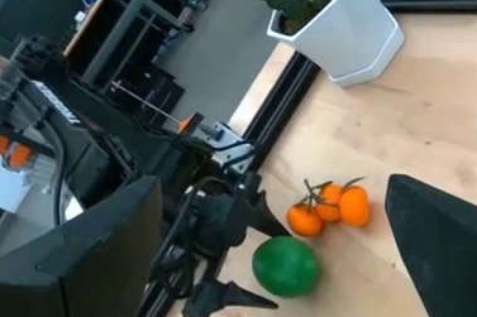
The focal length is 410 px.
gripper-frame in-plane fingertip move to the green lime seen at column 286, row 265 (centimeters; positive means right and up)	5, -25
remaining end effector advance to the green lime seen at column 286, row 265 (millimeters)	271
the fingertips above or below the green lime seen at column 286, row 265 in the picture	above
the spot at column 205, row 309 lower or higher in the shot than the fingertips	lower
